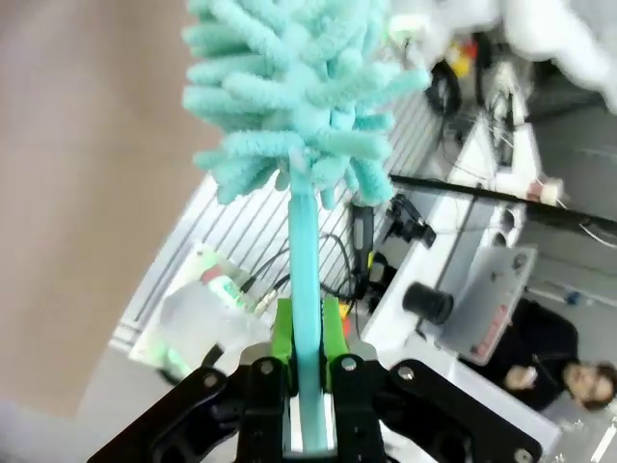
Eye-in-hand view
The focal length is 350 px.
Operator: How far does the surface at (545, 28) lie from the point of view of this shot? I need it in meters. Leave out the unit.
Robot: 0.446
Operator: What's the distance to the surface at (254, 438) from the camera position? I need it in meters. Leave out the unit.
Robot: 0.080
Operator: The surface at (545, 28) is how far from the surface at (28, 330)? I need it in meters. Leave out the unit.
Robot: 0.919
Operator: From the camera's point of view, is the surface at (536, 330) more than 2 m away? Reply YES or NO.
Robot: NO
